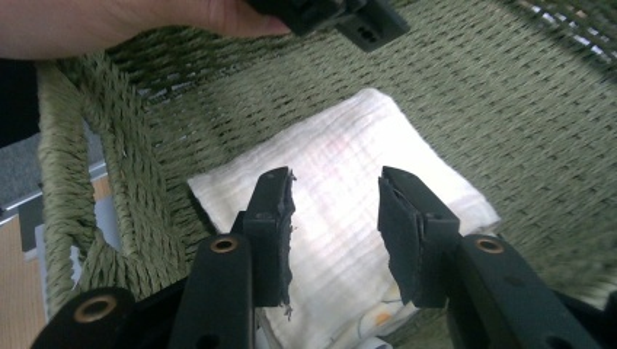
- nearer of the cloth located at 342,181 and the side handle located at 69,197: the side handle
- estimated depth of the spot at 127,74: 9.4 in
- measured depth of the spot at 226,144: 9.7 in
